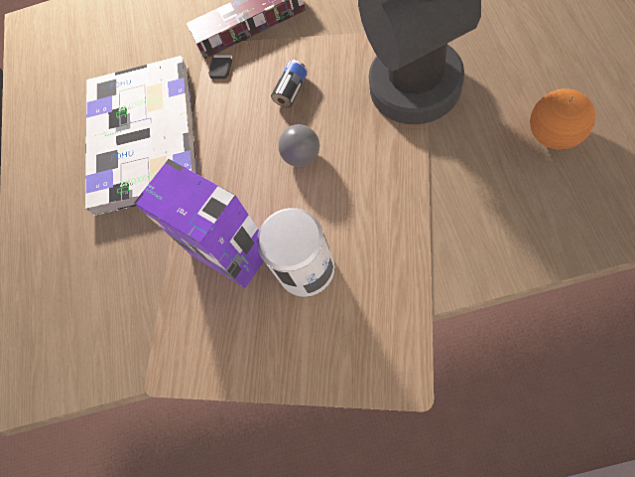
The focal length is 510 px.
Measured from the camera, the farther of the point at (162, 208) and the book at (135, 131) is the book at (135, 131).
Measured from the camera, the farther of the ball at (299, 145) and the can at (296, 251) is the ball.
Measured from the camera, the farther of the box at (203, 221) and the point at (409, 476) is the point at (409, 476).
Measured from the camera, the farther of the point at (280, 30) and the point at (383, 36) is the point at (280, 30).
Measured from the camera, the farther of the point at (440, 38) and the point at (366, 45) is the point at (366, 45).
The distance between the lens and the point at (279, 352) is 0.620 meters.
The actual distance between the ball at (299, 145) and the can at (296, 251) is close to 0.180 meters.
